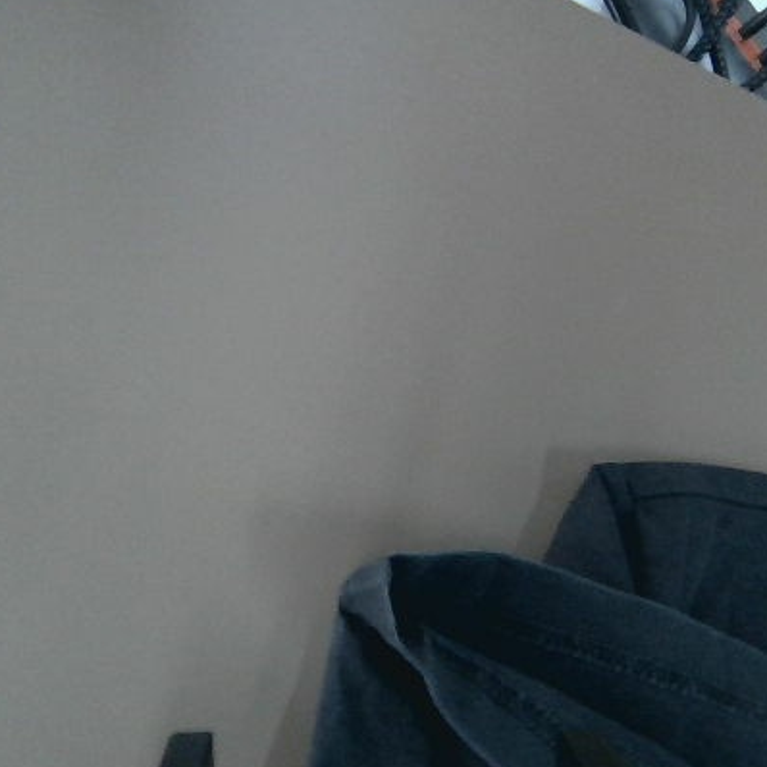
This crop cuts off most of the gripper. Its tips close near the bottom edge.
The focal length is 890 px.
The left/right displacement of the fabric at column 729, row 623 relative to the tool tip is 4.5 inches right.
